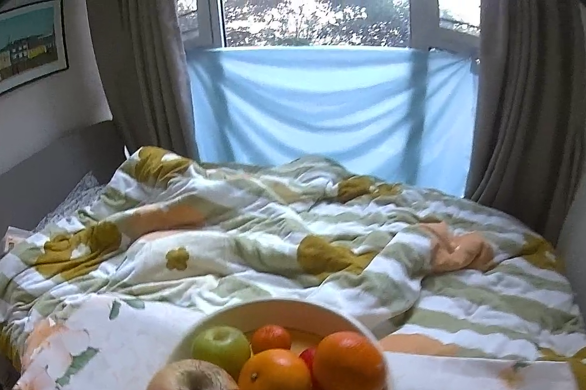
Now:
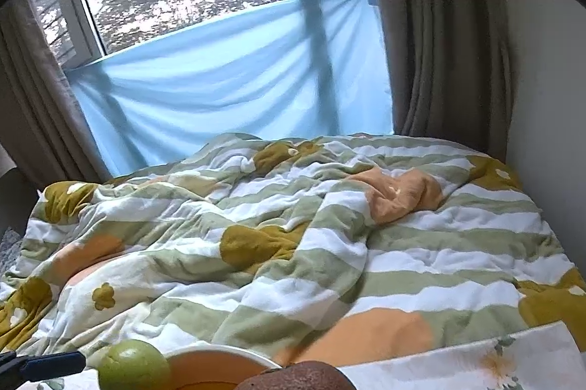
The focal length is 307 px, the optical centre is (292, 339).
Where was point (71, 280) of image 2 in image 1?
[146, 236]
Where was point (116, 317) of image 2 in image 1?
[184, 279]
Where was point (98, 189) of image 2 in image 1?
[192, 165]
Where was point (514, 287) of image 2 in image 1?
[535, 347]
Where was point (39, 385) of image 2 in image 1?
[115, 301]
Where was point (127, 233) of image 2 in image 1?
[211, 213]
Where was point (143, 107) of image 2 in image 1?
[246, 106]
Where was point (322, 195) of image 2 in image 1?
[392, 233]
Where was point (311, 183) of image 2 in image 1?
[384, 221]
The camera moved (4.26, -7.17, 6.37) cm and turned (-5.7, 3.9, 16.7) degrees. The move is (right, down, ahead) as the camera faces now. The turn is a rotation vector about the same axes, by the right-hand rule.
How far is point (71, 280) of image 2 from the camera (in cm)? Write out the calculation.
Same point in image 1: (146, 236)
Lens distortion: too large to triangulate
Estimated depth ≈ 65.3 cm
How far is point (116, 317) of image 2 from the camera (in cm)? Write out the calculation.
Same point in image 1: (184, 279)
Lens distortion: too large to triangulate
Estimated depth ≈ 58.3 cm
